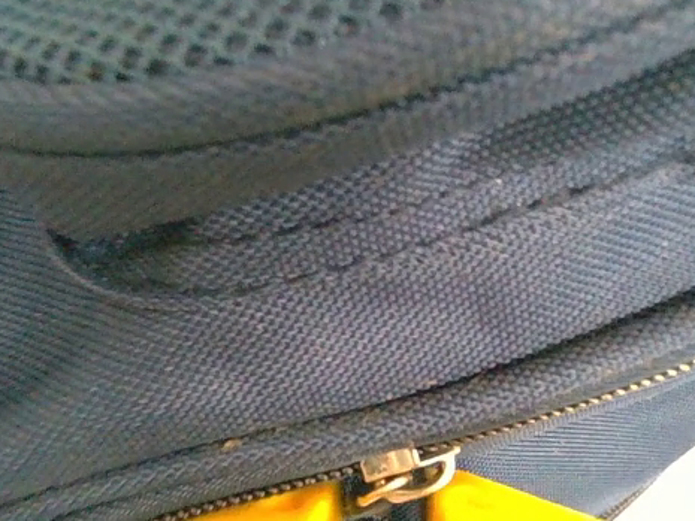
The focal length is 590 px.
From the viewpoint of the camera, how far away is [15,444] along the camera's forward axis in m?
0.072

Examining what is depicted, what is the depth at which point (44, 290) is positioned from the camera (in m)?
0.069

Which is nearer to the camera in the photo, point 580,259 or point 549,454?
point 580,259

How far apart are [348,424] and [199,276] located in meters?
0.025

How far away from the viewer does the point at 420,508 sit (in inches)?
3.49

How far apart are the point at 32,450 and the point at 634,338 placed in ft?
0.243

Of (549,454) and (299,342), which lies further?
(549,454)

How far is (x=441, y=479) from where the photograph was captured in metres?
0.080

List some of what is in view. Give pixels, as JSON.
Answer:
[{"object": "zipper", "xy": [643, 391]}]

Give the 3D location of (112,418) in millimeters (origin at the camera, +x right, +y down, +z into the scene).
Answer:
(-27, 19, 69)

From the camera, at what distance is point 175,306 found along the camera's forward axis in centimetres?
6.4

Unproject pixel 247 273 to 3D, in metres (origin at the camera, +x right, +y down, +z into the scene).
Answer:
(-0.011, 0.001, 0.063)

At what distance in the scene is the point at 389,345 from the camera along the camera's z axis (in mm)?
67

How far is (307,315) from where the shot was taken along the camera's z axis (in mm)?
65

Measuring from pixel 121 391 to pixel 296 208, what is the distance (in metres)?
0.031

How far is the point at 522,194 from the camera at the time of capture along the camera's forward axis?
0.061 meters

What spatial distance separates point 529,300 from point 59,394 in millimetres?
57
